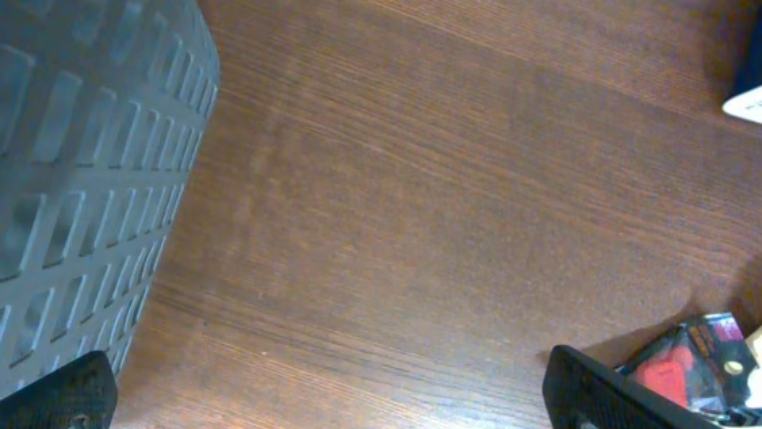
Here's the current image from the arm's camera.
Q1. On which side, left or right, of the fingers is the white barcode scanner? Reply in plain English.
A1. Right, as far as I can tell.

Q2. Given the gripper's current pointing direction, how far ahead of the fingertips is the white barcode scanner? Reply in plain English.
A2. Approximately 245 millimetres.

